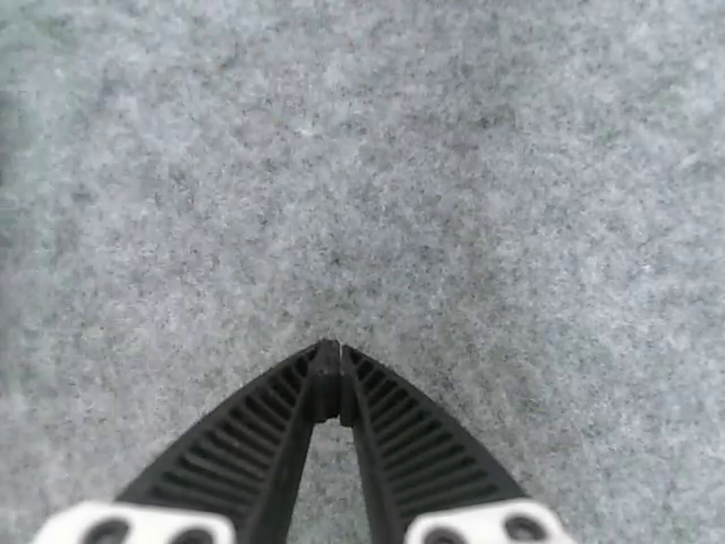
1. Would you say the spot at (563, 132) sits under 290 mm away from the camera? (Y/N)
Y.
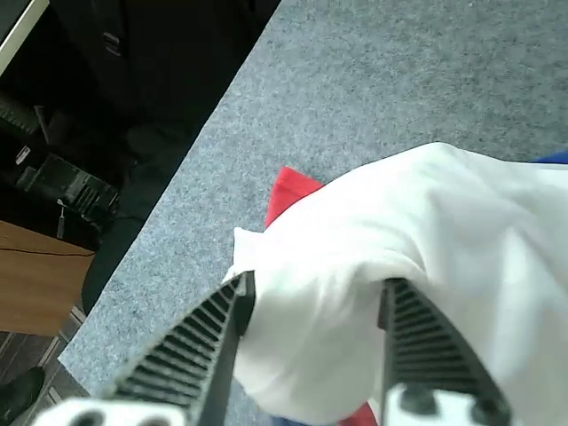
2. Would you say the spot at (134, 58) sits under 300 mm away from the camera? (Y/N)
N.
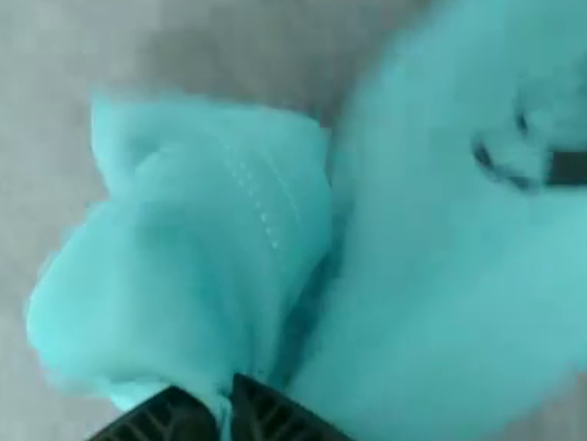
3. Would you say the spot at (42, 237) sits under 400 mm away from the camera? (Y/N)
Y.
